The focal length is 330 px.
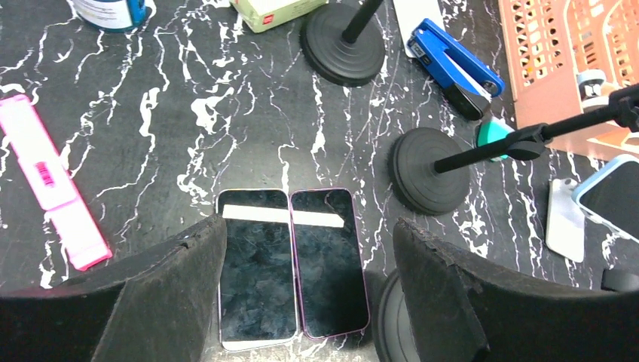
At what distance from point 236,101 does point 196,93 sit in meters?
0.041

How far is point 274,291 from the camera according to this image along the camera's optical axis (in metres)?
0.307

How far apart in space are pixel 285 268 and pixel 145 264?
23.5 centimetres

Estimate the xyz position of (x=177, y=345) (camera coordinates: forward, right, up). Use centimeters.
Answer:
(9.7, -4.1, -4.9)

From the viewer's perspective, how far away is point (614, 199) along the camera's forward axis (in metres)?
0.387

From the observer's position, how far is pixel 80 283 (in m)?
0.074

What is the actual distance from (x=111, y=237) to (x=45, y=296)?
0.867 ft

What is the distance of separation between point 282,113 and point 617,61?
1.862 ft

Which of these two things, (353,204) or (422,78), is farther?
(422,78)

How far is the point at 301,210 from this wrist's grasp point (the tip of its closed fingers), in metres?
0.186

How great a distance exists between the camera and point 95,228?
26.9cm

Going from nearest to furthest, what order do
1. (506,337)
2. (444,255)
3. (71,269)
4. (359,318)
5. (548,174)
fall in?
(506,337) < (444,255) < (71,269) < (359,318) < (548,174)

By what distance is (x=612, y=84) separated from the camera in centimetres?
44.0

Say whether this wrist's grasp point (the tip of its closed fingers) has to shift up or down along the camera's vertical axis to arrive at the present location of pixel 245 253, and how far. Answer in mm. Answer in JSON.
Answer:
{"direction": "down", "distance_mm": 48}

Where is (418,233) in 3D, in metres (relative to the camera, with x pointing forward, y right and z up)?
(0.117, 0.038, -0.018)

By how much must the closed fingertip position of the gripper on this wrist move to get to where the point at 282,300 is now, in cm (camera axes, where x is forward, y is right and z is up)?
(15.9, -2.7, -9.2)

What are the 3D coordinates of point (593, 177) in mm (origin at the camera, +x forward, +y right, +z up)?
(380, 330, 8)

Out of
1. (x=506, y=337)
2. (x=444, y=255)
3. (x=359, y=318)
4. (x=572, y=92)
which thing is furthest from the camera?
(x=572, y=92)

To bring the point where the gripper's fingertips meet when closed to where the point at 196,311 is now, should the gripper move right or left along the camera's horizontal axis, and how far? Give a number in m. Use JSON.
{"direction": "left", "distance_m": 0.038}

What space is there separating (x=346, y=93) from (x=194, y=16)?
19.1 centimetres

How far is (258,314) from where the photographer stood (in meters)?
0.298

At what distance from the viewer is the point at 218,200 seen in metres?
0.311

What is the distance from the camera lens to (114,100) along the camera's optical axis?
1.009ft

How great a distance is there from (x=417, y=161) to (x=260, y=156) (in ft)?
0.603

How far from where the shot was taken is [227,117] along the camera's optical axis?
34.1 centimetres

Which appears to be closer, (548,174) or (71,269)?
(71,269)

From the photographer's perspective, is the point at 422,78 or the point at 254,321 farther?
the point at 422,78
